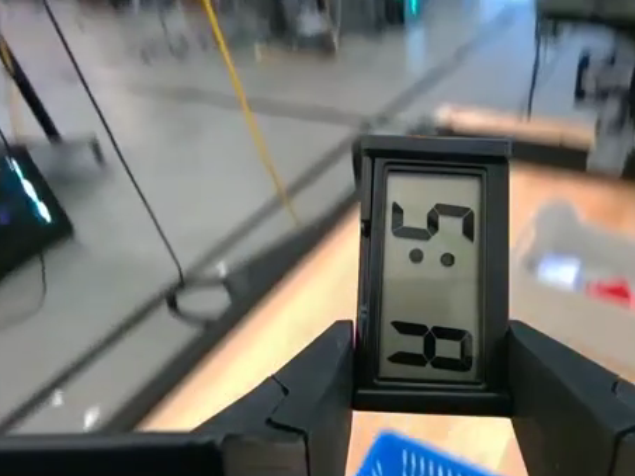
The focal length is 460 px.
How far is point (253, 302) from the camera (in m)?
0.537
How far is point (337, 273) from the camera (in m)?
0.588
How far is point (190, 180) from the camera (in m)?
2.538
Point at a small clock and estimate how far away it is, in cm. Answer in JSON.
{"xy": [433, 292], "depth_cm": 10.2}
